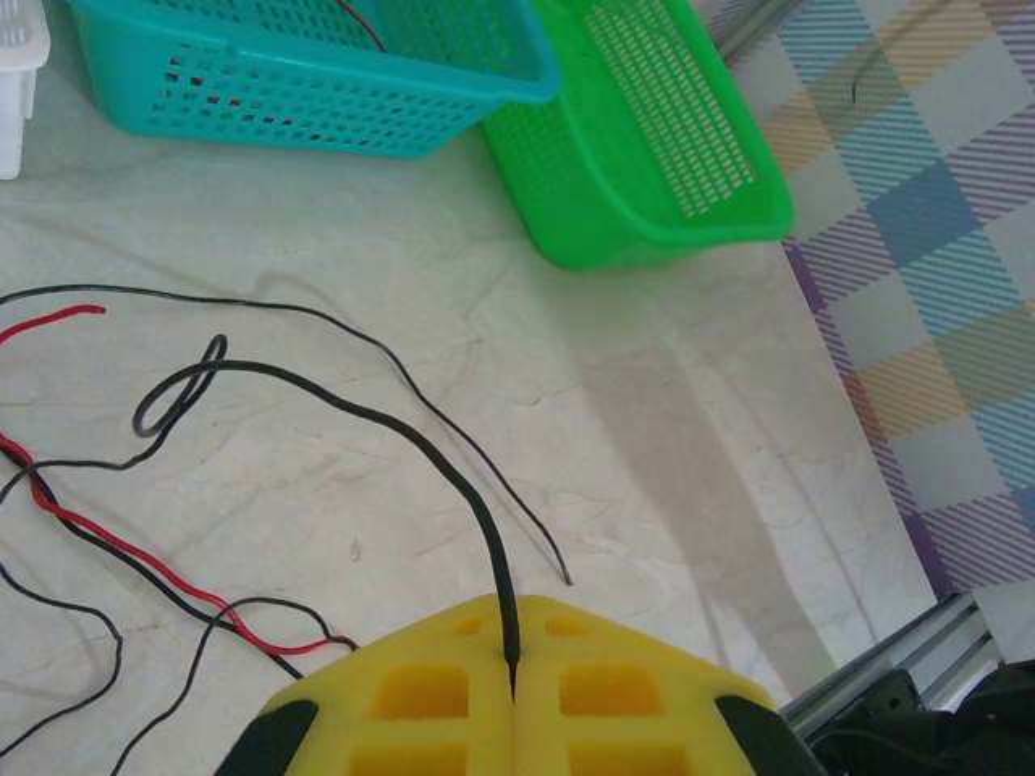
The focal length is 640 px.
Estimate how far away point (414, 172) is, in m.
0.431
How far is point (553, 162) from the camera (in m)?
0.416
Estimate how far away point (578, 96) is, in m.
0.586
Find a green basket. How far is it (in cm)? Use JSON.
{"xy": [649, 165], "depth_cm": 60.5}
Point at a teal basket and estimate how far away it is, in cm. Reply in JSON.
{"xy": [288, 73], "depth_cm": 27.1}
